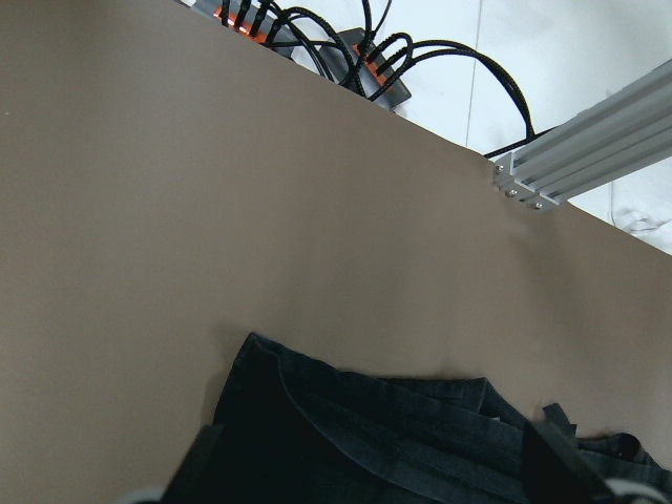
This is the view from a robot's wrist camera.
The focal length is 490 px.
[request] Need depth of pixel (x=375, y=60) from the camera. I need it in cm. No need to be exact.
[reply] Around 49 centimetres
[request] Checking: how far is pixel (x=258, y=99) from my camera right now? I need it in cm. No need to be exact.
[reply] Around 37 centimetres
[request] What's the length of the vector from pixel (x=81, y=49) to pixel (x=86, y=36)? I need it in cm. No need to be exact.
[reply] Around 1 centimetre
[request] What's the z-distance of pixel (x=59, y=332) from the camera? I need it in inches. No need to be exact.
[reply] Around 11 inches
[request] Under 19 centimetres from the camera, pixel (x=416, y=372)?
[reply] No
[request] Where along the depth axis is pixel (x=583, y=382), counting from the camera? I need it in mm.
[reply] Around 442 millimetres
